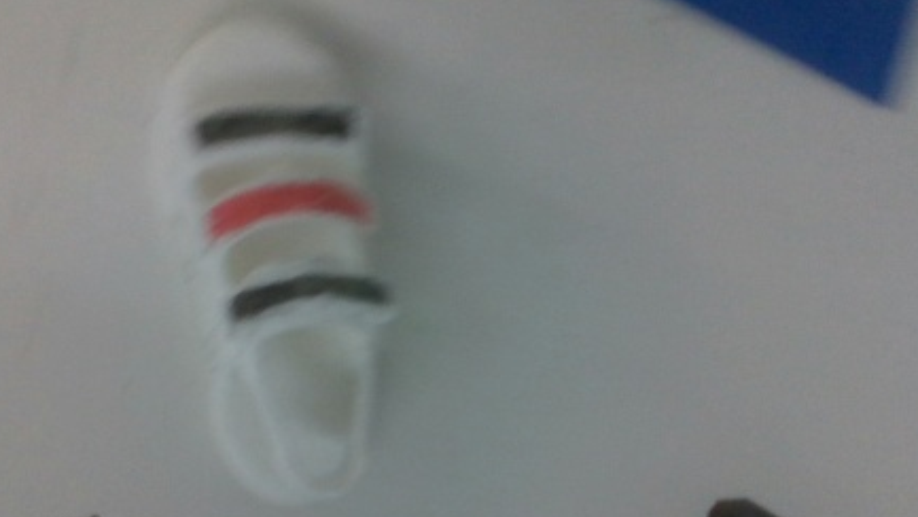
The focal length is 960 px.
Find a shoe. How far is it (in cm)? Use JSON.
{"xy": [280, 259], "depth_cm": 22.8}
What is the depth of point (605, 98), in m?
0.291
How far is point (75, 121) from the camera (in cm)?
25.3
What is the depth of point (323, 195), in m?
0.234
